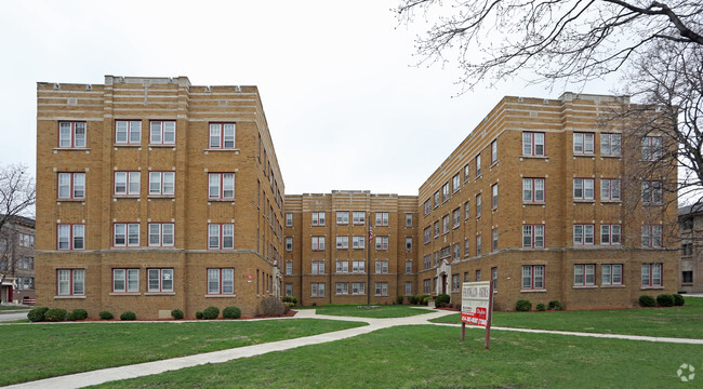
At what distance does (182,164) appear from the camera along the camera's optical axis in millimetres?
30797

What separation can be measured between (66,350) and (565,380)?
14045mm

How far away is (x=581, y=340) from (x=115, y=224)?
25.9 m

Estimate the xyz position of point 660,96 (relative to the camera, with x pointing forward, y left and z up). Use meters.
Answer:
(20.73, -12.44, 3.94)

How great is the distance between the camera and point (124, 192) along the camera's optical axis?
30703mm

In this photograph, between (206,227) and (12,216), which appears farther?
(12,216)

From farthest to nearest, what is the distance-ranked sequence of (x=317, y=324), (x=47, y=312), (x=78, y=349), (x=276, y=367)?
1. (x=47, y=312)
2. (x=317, y=324)
3. (x=78, y=349)
4. (x=276, y=367)

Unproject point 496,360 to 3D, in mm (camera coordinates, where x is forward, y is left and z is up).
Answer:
(12516, -3537, -4037)

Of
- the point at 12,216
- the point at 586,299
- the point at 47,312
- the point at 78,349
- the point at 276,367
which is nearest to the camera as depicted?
the point at 276,367

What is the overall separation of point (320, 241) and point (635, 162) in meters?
44.2

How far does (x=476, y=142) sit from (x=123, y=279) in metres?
27.6

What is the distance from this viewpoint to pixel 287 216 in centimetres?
6556

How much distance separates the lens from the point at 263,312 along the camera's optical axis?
32156 millimetres

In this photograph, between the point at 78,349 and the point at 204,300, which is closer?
the point at 78,349

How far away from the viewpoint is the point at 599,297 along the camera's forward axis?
112 feet

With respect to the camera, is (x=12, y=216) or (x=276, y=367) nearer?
(x=276, y=367)

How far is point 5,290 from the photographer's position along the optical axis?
7575 centimetres

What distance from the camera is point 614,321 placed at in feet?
77.8

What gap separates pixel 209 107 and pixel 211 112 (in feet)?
1.19

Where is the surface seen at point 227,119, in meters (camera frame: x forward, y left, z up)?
(31.70, 7.63, 4.63)

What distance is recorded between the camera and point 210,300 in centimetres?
3061

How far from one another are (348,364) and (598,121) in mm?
14679

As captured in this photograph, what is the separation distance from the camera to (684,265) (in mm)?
62750
